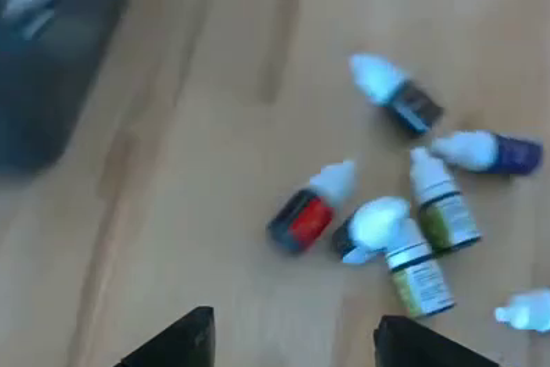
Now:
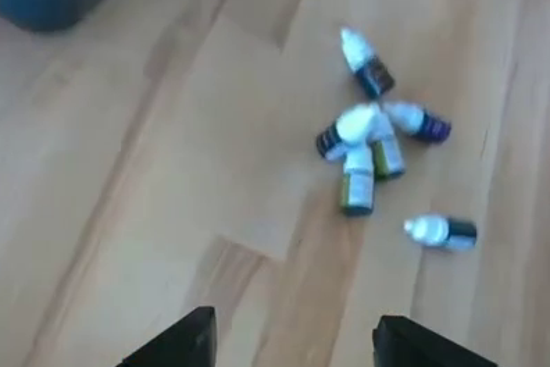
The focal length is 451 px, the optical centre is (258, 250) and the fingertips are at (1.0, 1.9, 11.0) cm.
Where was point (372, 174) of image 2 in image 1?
[432, 253]
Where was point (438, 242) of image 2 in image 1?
out of view
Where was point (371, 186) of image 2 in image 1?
[438, 276]
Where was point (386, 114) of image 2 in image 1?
[438, 158]
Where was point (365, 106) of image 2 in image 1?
[404, 158]
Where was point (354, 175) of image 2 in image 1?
[410, 269]
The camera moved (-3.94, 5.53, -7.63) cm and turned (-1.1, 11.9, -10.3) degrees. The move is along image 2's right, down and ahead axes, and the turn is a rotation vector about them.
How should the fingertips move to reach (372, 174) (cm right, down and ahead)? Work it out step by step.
Match in image 1: (432, 253)
Lens distortion: small
With the camera's turn undone = (432, 253) rotated by (1.1, -11.9, 10.3) degrees = (329, 266)
Disparity in y = 266 - 174 = 92 px
Pixels from centre = 266 - 250 = 16 px
Depth = (focal length * move down - pixels from centre * move ahead) / disparity = (451 * 5.53 - 16 * (-7.63)) / 92 = (2494.03 - (-122.08)) / 92 = 2616.11 / 92 = 28.4 cm
Right of the camera = (x - centre x) * depth / focal length = (372 - 258) * 28.4 / 451 = 7.2 cm
Down from the camera = (y - centre y) * depth / focal length = (174 - 250) * 28.4 / 451 = -4.8 cm
From the fingertips = (right, down, depth) - fingertips = (7.2, -4.8, 28.4) - (1.0, 1.9, 11.0) = (6.2, -6.7, 17.4) cm
Would closing now pinch that exact spot? no
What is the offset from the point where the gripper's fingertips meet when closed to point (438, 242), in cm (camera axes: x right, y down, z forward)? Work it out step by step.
Match in image 1: out of view, so can't triangulate
Depth: about 28.9 cm
Right of the camera = (x - centre x) * depth / focal length = (438 - 258) * 28.9 / 451 = 11.5 cm
Down from the camera = (y - centre y) * depth / focal length = (242 - 250) * 28.9 / 451 = -0.5 cm
From the fingertips = (right, down, depth) - fingertips = (11.5, -0.5, 28.9) - (1.0, 1.9, 11.0) = (10.5, -2.4, 17.9) cm
Would closing now pinch that exact spot? no
